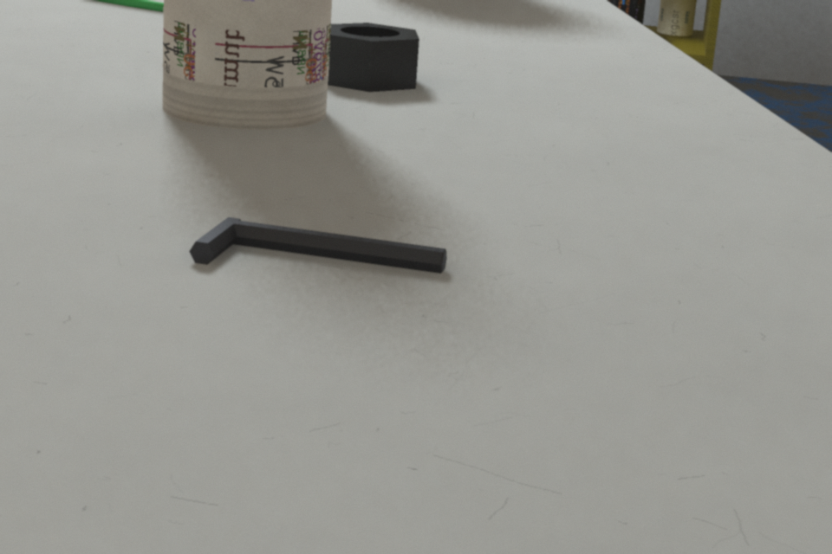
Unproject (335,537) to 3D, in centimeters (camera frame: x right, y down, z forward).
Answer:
(-1.4, 4.4, 25.8)

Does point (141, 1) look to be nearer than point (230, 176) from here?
No

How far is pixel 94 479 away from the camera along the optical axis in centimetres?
27.2

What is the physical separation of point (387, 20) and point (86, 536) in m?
0.555

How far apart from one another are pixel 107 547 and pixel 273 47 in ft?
0.990

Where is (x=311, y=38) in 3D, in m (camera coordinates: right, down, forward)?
(-0.036, -0.083, 0.534)

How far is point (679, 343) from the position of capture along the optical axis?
1.177ft

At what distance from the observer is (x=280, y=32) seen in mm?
524

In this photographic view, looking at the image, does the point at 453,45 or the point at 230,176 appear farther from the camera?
the point at 453,45

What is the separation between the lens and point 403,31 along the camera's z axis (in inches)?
24.63

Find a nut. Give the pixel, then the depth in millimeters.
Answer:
(373, 57), 602 millimeters

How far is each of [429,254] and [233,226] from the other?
53mm

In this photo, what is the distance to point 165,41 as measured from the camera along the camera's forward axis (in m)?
0.540

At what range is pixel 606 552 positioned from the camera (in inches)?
10.21

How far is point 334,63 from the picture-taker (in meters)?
0.609

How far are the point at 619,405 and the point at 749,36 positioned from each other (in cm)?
396.9

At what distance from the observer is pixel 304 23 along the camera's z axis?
0.529 m

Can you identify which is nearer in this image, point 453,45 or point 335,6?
point 453,45
